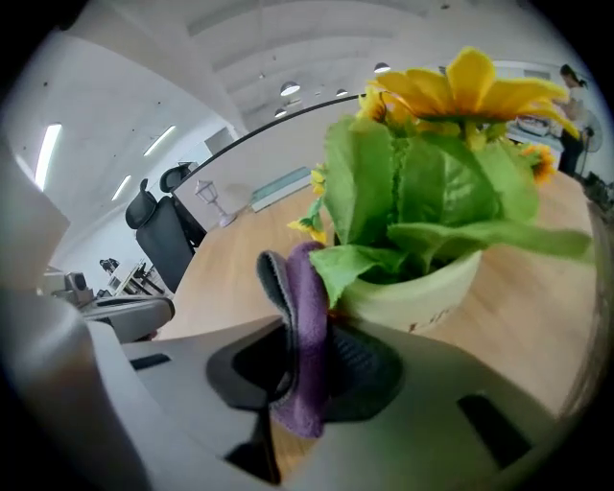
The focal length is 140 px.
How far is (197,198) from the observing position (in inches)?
20.37

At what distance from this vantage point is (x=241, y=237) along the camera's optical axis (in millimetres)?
368

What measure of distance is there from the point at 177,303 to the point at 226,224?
12.65 inches

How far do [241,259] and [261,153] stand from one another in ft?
1.438

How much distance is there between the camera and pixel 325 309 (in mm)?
86

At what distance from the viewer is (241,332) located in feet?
0.231

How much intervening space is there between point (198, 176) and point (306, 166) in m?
0.451

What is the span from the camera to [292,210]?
363 mm

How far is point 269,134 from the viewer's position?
465 mm

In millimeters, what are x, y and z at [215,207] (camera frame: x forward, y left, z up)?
(482, 342, 131)

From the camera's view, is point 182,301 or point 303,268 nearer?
point 303,268

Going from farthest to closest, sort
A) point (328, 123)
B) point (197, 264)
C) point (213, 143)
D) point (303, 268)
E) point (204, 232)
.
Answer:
point (213, 143) > point (204, 232) > point (328, 123) > point (197, 264) > point (303, 268)

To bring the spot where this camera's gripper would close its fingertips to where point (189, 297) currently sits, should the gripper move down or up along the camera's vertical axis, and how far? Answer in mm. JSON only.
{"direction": "down", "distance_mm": 72}

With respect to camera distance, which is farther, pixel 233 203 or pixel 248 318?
pixel 233 203

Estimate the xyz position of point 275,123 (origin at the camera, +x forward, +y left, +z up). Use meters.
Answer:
(0.449, 0.116, 0.453)

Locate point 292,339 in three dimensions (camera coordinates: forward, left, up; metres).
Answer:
(0.078, 0.009, -0.059)

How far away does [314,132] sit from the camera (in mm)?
498

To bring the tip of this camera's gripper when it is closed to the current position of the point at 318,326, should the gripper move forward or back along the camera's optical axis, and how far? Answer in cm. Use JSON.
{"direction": "back", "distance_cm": 2.8}

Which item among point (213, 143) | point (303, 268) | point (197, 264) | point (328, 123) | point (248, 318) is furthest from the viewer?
point (213, 143)

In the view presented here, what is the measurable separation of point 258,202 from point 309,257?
0.418m

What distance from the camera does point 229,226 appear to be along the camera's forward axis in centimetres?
48.0

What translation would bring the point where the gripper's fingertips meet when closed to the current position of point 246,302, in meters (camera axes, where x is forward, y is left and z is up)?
(0.087, 0.082, -0.035)

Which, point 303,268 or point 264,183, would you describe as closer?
point 303,268

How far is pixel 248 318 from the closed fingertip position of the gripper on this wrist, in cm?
10.6

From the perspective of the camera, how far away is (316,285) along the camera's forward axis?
8.9 centimetres

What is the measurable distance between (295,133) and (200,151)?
16.004 ft

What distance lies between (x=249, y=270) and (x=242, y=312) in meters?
0.080
